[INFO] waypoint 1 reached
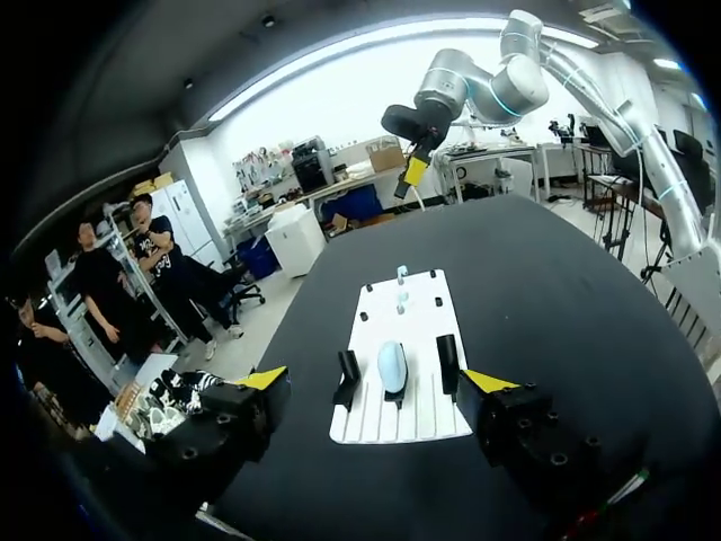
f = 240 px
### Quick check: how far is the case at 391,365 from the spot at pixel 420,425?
I get 7.2 centimetres.

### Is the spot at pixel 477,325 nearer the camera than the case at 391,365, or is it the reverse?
The case at 391,365 is in front.

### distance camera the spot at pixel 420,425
I'd say 20.9 centimetres.

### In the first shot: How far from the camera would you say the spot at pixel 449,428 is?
About 19.5 centimetres from the camera.

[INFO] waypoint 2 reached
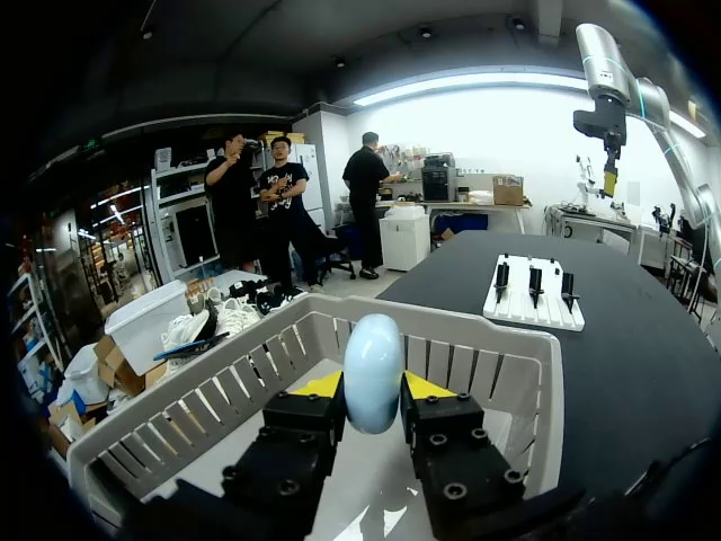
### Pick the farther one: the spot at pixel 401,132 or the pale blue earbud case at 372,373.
The spot at pixel 401,132, it's more distant.

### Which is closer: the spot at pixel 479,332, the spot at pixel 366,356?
The closer one is the spot at pixel 366,356.

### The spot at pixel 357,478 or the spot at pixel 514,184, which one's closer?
Should be the spot at pixel 357,478.

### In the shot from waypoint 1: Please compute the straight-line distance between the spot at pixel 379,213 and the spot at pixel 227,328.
It's about 224.3 centimetres.

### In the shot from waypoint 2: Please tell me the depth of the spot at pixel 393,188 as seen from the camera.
Approximately 360.1 centimetres.

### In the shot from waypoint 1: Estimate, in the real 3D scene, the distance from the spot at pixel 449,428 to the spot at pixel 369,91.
337.5 centimetres

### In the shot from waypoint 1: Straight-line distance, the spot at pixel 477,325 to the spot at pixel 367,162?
Close to 254.5 centimetres.

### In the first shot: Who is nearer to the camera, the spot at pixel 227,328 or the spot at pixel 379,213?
The spot at pixel 227,328, it seems.

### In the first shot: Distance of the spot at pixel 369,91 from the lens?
It's about 232.5 centimetres away.

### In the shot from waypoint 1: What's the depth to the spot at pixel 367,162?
The depth is 241.3 centimetres.

